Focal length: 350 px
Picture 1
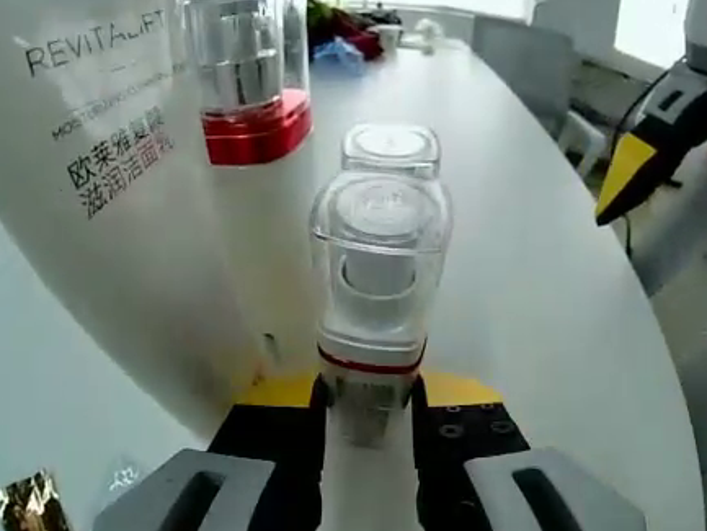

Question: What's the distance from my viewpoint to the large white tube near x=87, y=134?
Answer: 35mm or so.

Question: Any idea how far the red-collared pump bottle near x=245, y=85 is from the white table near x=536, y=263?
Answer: Looks like 229mm.

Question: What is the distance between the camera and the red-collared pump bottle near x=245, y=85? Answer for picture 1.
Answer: 80mm or so.

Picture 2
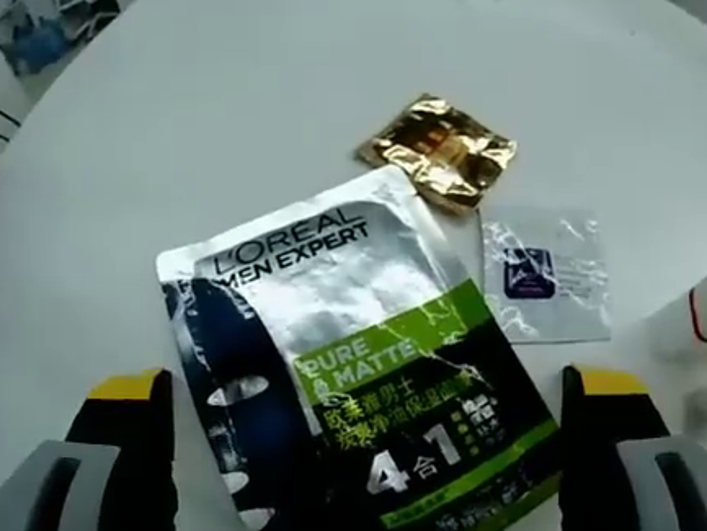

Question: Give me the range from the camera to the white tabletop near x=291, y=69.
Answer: About 197mm from the camera.

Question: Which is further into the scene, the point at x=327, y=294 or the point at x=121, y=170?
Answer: The farther one is the point at x=121, y=170.

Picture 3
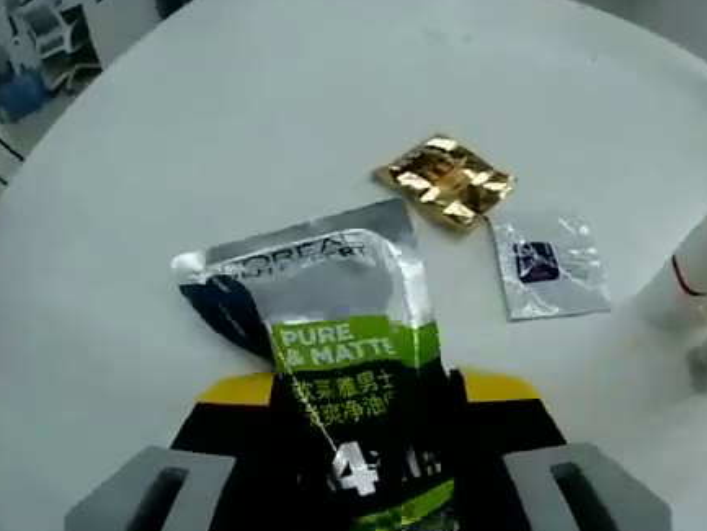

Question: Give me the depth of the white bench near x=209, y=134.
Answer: It's roughly 218mm from the lens.

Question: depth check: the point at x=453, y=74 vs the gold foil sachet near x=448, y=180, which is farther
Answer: The point at x=453, y=74 sits farther back.

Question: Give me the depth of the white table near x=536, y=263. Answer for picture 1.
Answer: The depth is 232mm.

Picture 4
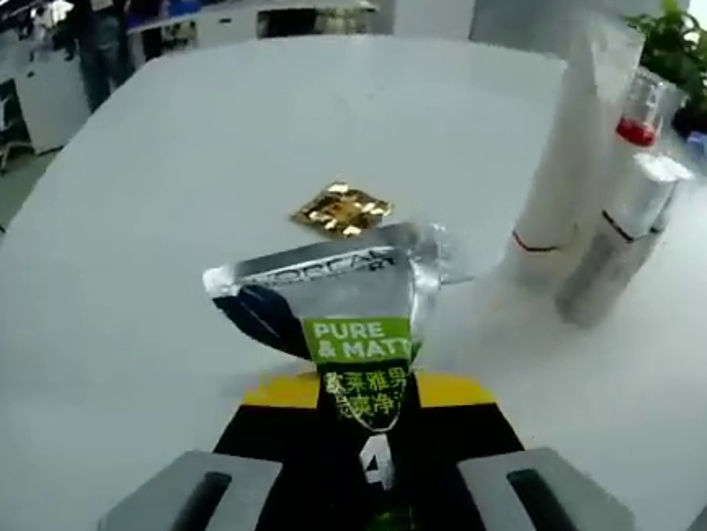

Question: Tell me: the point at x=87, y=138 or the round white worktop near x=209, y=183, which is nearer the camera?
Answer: Going with the round white worktop near x=209, y=183.

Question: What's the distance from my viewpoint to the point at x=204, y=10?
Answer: 1825mm.

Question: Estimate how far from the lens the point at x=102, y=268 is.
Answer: The point at x=102, y=268 sits about 226mm away.

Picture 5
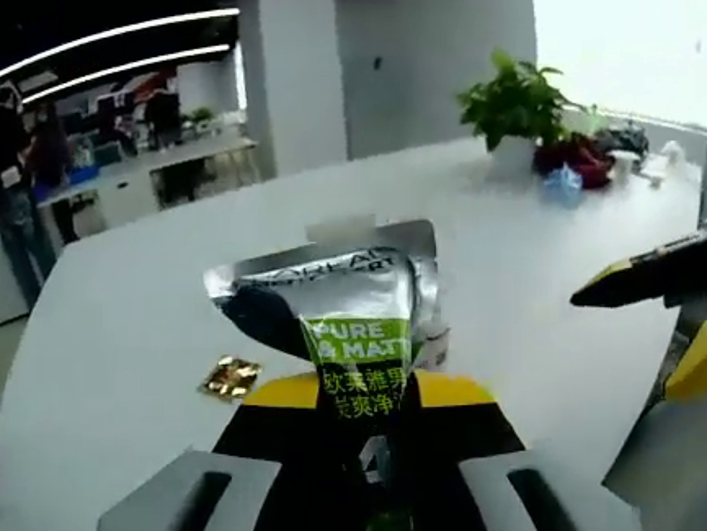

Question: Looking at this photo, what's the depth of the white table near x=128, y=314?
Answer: About 490mm from the camera.

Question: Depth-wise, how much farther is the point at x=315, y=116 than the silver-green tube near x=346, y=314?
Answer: By about 2583mm.

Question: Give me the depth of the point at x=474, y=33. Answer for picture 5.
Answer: Depth: 2033mm.

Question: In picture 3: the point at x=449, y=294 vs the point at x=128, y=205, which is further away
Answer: Probably the point at x=128, y=205.

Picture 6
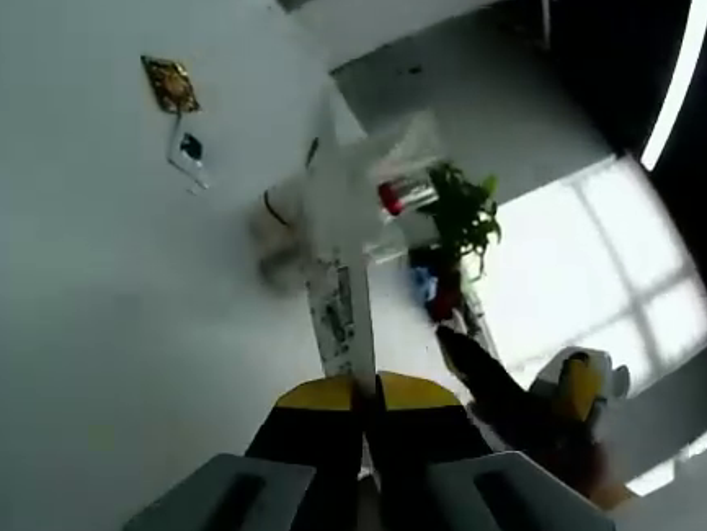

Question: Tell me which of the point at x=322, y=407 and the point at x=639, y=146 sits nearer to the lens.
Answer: The nearer one is the point at x=322, y=407.

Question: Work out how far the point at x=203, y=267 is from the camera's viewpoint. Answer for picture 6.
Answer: Approximately 231mm.

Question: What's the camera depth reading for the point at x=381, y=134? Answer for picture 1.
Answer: About 87mm.

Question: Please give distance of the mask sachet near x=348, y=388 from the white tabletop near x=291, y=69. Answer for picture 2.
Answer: Looks like 192mm.

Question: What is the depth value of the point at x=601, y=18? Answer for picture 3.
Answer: Looks like 544mm.

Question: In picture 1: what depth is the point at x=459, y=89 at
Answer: That's 589mm.

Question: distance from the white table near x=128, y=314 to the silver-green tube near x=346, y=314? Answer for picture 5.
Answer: I get 530mm.

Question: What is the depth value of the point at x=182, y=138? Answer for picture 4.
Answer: The point at x=182, y=138 sits about 374mm away.

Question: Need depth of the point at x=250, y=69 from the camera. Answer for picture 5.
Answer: Looks like 2468mm.

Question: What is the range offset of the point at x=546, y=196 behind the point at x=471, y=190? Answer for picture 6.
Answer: Estimated 1185mm.

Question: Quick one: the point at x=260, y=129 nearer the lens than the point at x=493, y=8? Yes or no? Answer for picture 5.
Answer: no

